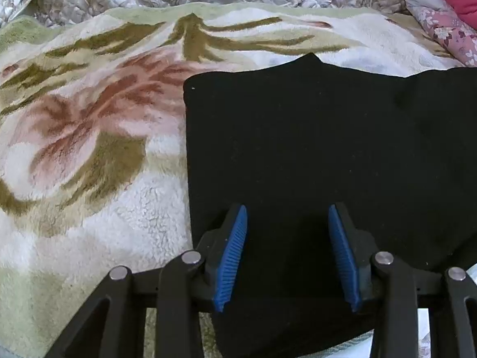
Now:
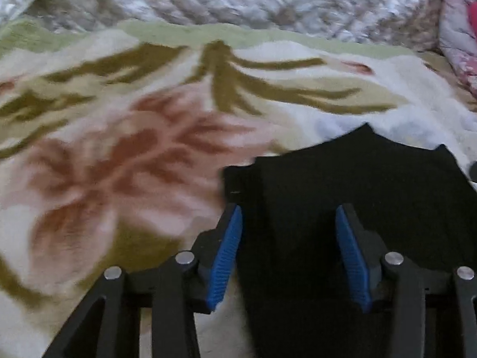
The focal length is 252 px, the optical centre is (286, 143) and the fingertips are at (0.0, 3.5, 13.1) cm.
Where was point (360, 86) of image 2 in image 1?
[314, 33]
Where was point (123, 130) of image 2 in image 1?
[110, 81]
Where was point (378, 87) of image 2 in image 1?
[333, 34]
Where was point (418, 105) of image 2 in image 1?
[375, 49]
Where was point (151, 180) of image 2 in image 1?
[129, 102]
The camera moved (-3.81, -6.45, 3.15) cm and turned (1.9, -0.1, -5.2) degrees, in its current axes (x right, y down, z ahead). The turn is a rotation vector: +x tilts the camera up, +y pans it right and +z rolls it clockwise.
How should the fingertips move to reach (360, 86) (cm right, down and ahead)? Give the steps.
In image 1: (314, 33)
Lens distortion: too large to triangulate
Depth by eye ≈ 28.9 cm
Right of the camera ≈ 9.0 cm
Down from the camera ≈ -6.9 cm
Offset = (right, down, depth) - fingertips = (9.0, -6.9, 28.9) - (0.0, 3.5, 13.1) = (9.0, -10.4, 15.8) cm
Between the fingers? no
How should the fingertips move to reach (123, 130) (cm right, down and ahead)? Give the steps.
In image 1: (110, 81)
Lens distortion: too large to triangulate
Depth by eye ≈ 18.6 cm
Right of the camera ≈ -14.2 cm
Down from the camera ≈ -1.1 cm
Offset = (right, down, depth) - fingertips = (-14.2, -1.1, 18.6) - (0.0, 3.5, 13.1) = (-14.2, -4.6, 5.5) cm
Between the fingers? no
